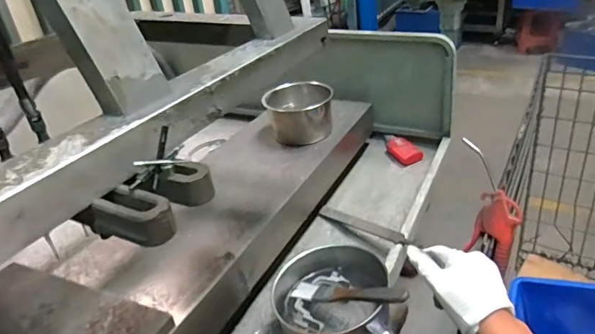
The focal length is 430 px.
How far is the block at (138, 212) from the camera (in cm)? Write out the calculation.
Endpoints: (90, 204), (176, 226)
Actual size: about 6.7 cm
Apparent size = sqrt((176 - 90)^2 + (226 - 204)^2) = 89 px
Distance = focal length * actual size / apparent size = 430 * 6.7 / 89 = 32.4 cm
